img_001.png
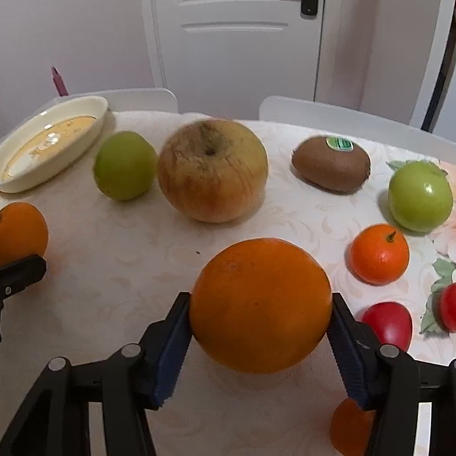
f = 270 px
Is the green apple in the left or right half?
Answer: Right
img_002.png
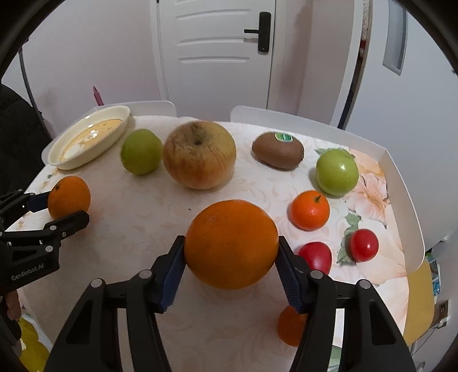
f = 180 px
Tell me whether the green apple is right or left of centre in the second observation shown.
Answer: Right
